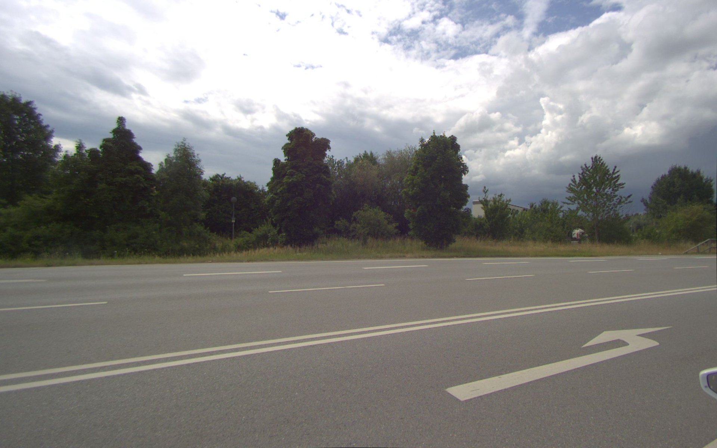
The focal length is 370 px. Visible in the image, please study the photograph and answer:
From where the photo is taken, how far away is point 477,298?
25.0 feet

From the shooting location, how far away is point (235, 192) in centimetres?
3226

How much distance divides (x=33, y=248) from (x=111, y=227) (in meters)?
3.58

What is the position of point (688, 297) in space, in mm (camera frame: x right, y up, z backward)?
(7314, -1526, -8222)

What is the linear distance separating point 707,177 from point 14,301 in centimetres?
8239

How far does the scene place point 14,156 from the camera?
2640 centimetres

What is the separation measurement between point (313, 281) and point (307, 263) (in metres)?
4.12

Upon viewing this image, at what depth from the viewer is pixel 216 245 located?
2316 centimetres

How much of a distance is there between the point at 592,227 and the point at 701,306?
35757 mm

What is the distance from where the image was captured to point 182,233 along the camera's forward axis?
84.2ft

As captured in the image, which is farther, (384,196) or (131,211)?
(384,196)

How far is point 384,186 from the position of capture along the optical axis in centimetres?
3765

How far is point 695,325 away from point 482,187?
32.3m

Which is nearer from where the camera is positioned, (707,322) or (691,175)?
(707,322)

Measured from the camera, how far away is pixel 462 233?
36881 mm

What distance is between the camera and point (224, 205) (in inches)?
1238

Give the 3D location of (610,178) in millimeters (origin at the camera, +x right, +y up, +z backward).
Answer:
(26002, 4846, -38332)

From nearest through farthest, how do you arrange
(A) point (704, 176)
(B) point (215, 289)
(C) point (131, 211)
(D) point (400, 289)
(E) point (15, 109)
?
(B) point (215, 289)
(D) point (400, 289)
(C) point (131, 211)
(E) point (15, 109)
(A) point (704, 176)

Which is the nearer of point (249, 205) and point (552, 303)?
point (552, 303)

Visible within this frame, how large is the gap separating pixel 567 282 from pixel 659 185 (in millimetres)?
69938

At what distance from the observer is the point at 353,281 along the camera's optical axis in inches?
374

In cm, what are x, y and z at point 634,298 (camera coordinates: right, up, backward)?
(602, -152, -810)

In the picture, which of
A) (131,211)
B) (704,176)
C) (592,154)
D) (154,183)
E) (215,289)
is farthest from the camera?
(704,176)
